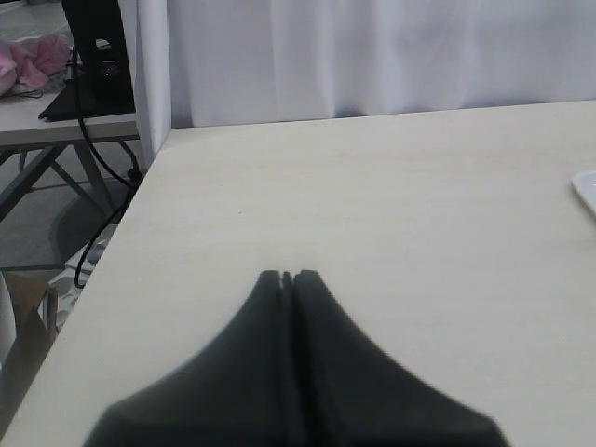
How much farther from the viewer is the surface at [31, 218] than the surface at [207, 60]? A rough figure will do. around 46 inches
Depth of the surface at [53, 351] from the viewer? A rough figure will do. around 15 inches
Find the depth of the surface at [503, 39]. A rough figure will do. around 26 inches
